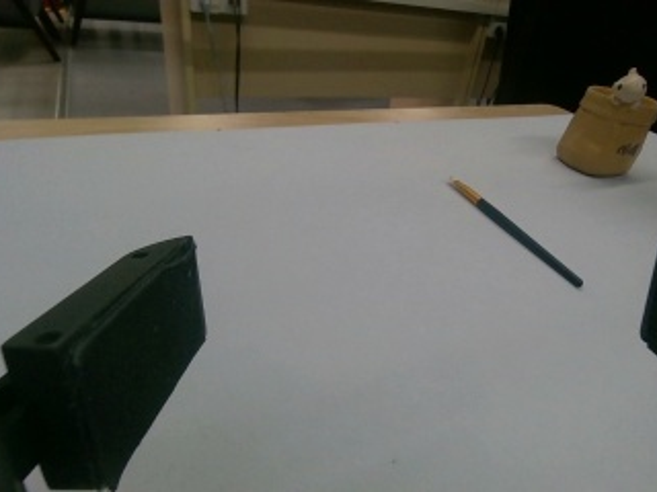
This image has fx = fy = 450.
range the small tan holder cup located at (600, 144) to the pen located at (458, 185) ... 17.4 cm.
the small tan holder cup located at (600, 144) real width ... 7.4 cm.
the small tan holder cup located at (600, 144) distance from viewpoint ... 44.2 cm.
